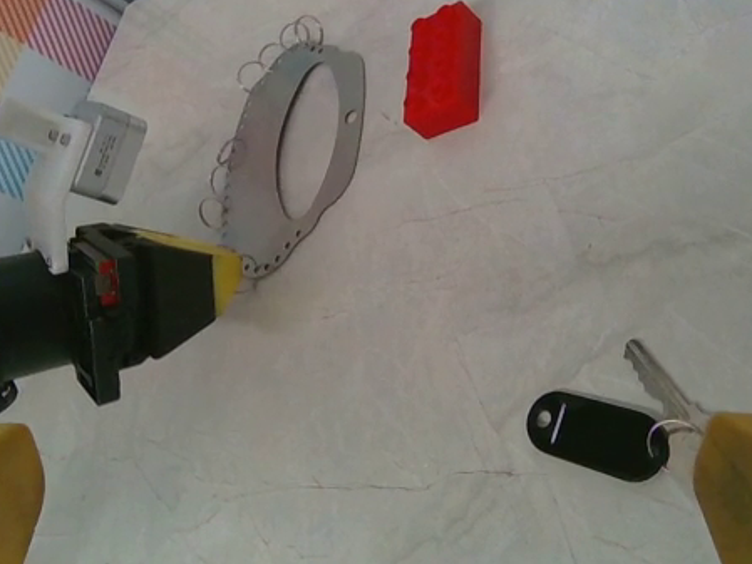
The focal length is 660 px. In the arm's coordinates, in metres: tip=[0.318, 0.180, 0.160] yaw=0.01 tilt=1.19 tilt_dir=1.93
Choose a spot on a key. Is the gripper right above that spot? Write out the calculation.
Key: pixel (597, 434)
Spot straight below the gripper: (709, 555)
Gap right in the picture ≈ -0.024 m
Gap up in the picture ≈ 0.037 m
Picture right, in the arm's axes = (cos(yaw), sin(yaw)) = (cos(0.01), sin(0.01)) = (1.000, 0.010)
Picture up, in the arm's axes = (-sin(yaw), cos(yaw)) = (-0.010, 1.000)
Move = gap right × picture right + gap up × picture up = -0.024 × (1.000, 0.010) + 0.037 × (-0.010, 1.000) = (-0.024, 0.037) m
Target = tip + move = (0.318, 0.180) + (-0.024, 0.037) = (0.294, 0.217) m
Distance to move = √((-0.024)² + 0.037²) = 0.044 m
Lined up (within 0.02 m)? 0.044 ≥ 0.02, so no
